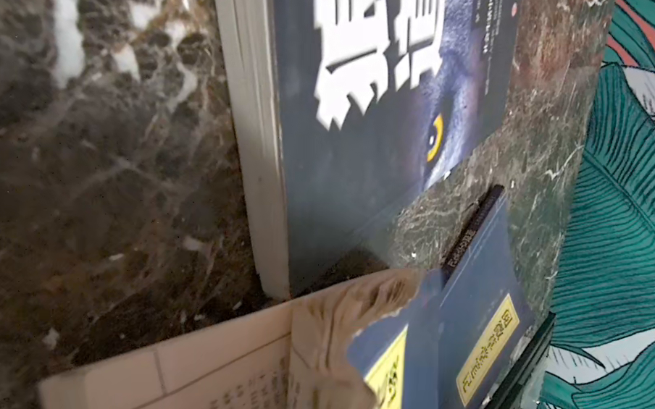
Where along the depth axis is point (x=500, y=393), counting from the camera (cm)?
Looks like 56.4 cm.
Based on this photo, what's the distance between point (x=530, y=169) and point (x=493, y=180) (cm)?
Best guess: 10.8 cm.
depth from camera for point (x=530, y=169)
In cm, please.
Looks like 45.1 cm.
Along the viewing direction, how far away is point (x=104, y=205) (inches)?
Close to 4.6 in.
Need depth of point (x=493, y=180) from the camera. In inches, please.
Estimated at 14.3 in.
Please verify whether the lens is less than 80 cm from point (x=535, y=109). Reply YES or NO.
YES
